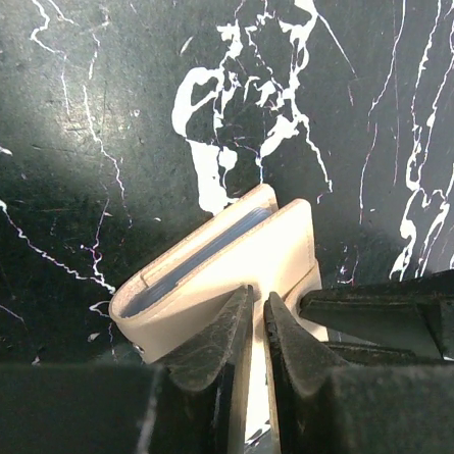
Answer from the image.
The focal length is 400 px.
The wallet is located 0.023 m from the end effector's fingertips.
